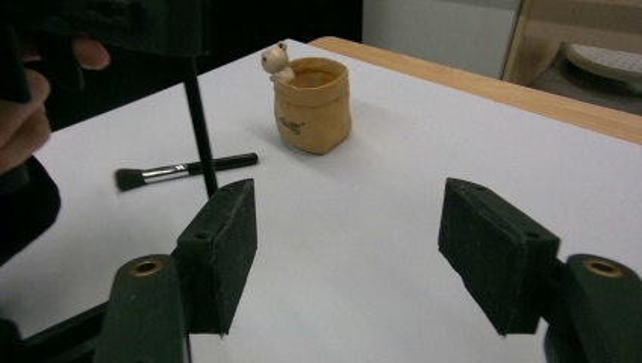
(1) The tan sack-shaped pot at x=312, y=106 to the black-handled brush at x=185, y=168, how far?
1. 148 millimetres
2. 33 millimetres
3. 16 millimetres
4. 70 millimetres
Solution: 1.
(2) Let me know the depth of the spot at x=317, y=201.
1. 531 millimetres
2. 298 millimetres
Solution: 2.
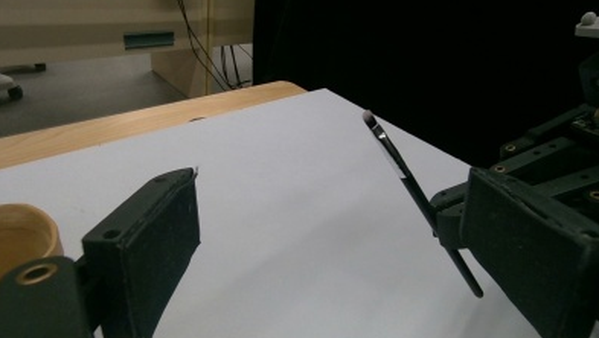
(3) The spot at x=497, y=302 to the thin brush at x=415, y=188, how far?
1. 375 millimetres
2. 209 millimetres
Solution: 2.
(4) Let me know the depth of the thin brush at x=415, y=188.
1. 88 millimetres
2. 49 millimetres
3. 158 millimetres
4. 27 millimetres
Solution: 3.
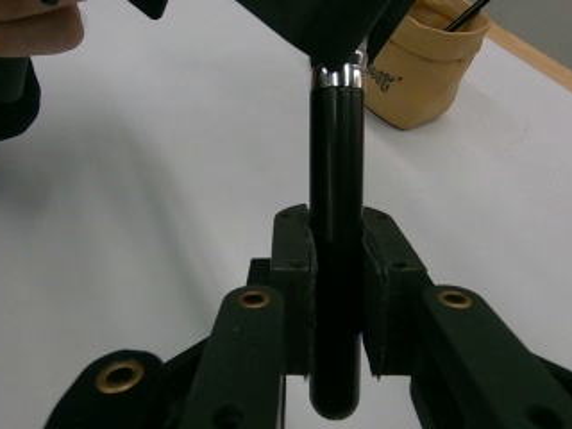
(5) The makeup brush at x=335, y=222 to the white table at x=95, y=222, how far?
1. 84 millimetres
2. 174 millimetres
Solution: 2.
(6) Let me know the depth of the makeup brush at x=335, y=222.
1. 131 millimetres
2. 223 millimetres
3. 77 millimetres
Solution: 3.
